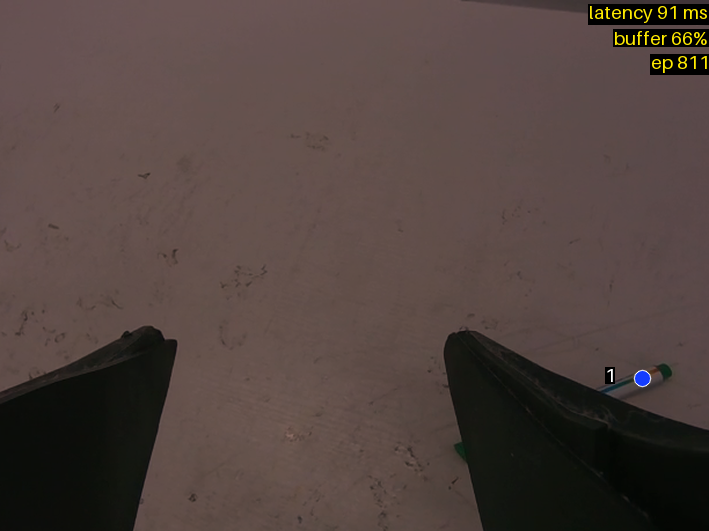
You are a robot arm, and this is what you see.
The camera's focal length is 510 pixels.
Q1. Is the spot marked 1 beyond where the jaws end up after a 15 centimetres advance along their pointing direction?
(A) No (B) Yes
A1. (A)

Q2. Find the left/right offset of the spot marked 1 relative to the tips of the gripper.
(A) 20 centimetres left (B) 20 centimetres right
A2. (B)

